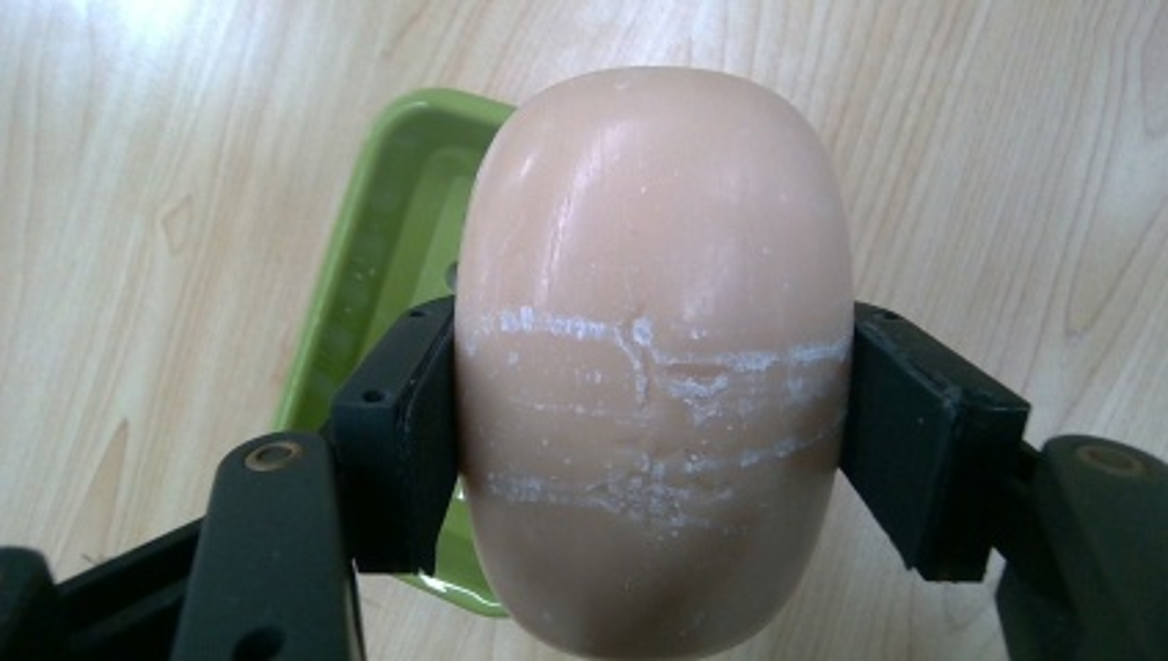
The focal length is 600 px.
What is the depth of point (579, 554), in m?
0.076
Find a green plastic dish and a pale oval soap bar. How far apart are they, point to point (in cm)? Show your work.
Green plastic dish: pixel (392, 257), depth ≈ 18.1 cm
Pale oval soap bar: pixel (654, 309), depth ≈ 6.8 cm
Offset across the image ≈ 6.9 cm
Depth offset = 18.1 − 6.8 = 11.3 cm
Distance = √(offset across the image² + depth offset²) = √(6.9² + 11.3²) = 13.2 cm
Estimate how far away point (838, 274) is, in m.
0.079
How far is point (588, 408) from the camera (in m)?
0.071
